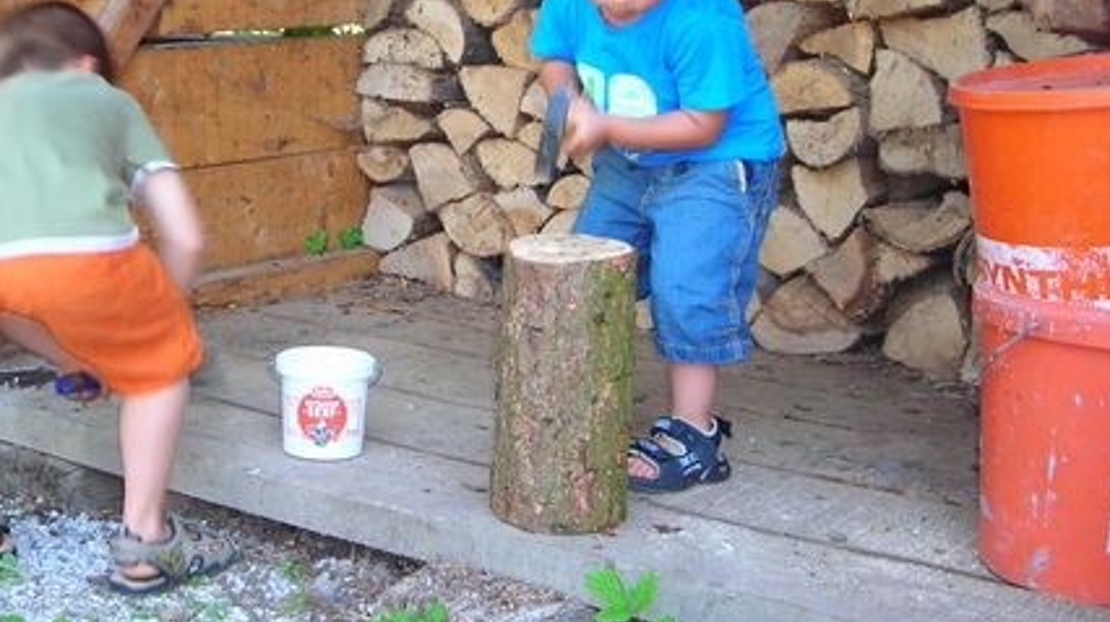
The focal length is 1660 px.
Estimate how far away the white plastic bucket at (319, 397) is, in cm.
326.2
